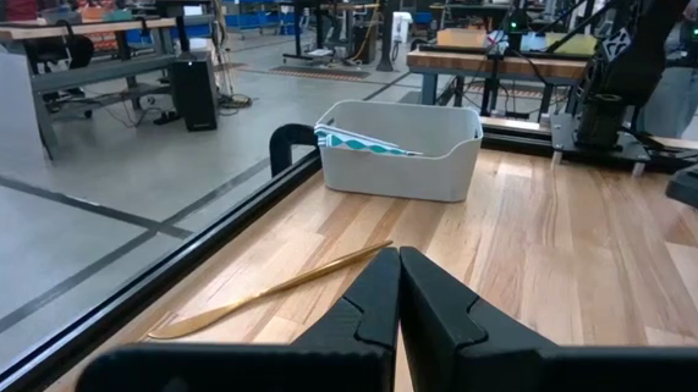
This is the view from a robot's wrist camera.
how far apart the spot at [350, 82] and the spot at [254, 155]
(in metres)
2.348 metres
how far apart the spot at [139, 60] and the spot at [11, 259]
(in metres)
2.077 metres
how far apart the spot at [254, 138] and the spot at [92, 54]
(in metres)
1.369 metres
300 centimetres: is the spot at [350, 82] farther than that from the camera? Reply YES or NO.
YES
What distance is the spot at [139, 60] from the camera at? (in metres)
3.337 metres
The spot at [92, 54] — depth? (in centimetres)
309.0 centimetres
